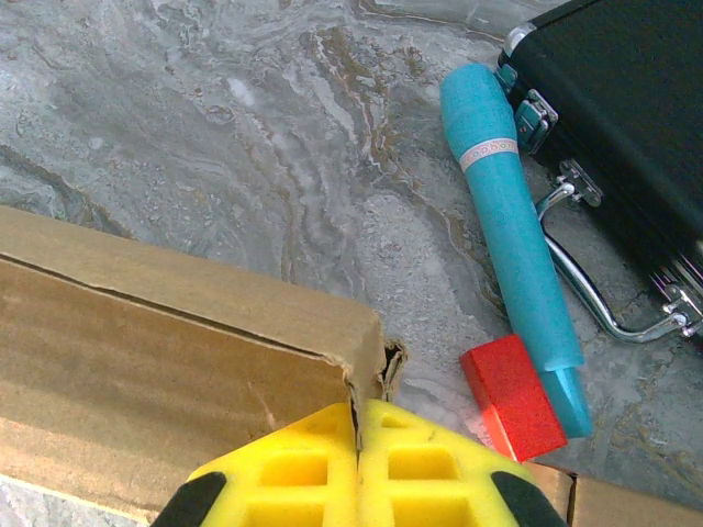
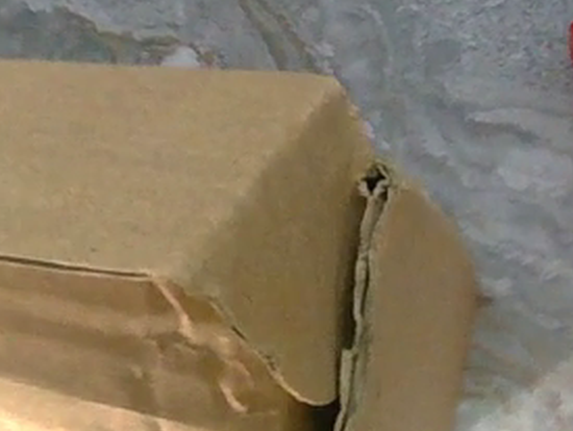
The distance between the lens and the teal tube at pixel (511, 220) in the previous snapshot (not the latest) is twenty-five centimetres.
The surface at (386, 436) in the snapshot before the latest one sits seven centimetres from the camera.
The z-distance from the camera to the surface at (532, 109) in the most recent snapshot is twenty-seven centimetres.
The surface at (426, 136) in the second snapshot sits twenty-eight centimetres from the camera.
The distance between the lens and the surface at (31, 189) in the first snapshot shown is thirty centimetres.
